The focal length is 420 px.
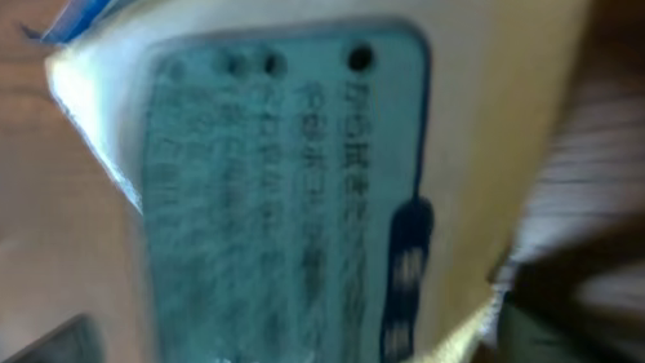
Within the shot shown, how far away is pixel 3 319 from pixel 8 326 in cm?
1.0

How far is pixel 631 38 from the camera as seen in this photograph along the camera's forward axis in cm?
7.5

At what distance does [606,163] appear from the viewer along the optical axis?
84 millimetres

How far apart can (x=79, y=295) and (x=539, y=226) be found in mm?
255

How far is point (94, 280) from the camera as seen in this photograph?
22.4 cm

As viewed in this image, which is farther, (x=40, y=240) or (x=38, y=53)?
(x=40, y=240)

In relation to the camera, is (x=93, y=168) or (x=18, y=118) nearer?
(x=93, y=168)

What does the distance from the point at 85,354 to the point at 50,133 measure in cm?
15.0

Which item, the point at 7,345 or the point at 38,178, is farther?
the point at 7,345

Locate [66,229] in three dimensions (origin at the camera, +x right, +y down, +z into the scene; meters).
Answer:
(-0.142, 0.026, 0.219)

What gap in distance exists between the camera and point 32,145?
0.671 ft

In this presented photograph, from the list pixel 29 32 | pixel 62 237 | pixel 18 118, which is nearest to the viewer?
pixel 29 32

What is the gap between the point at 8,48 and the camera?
0.599ft

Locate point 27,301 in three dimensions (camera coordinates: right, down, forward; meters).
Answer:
(-0.231, 0.094, 0.305)

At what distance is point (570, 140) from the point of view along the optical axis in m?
0.085

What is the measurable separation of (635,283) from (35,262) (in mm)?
314

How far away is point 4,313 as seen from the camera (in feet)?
1.170

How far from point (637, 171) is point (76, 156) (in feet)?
0.658

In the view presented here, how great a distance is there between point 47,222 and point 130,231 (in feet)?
0.291

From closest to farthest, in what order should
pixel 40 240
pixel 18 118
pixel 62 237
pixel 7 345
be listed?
pixel 18 118 → pixel 62 237 → pixel 40 240 → pixel 7 345

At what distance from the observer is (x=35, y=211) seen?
0.234 meters

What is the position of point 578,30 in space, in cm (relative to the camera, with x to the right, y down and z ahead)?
(4.5, -2.7, 7.8)

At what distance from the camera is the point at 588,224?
89mm
